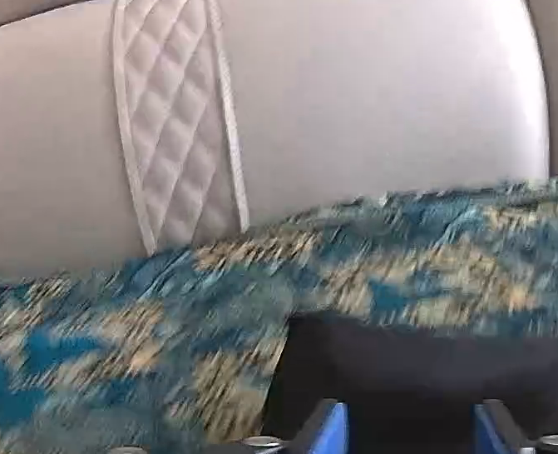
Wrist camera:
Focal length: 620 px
Of the spot at 501,252 and the spot at 145,4, the more distant from the viewpoint is the spot at 145,4.
Straight-line distance, the spot at 166,193 to the blanket at 43,338: 16 centimetres.
The blanket at 43,338 and the spot at 254,249 differ in depth, and the closer of them is the blanket at 43,338.
The z-distance from the camera to the spot at 166,193 is 50 centimetres.
The photo places the spot at 83,306 at a depth of 46 centimetres.
The spot at 209,199 appears at a camera distance of 50 centimetres.
